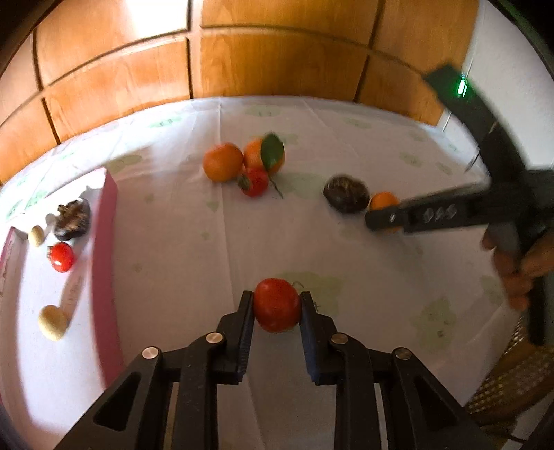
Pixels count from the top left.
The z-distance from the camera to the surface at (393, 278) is 6.2 inches.
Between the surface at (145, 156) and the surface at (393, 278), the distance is 11.9 inches.
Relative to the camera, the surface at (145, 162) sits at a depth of 8.2 inches.
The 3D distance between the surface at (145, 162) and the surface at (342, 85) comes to 17.8 inches.
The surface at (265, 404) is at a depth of 3.8 inches.
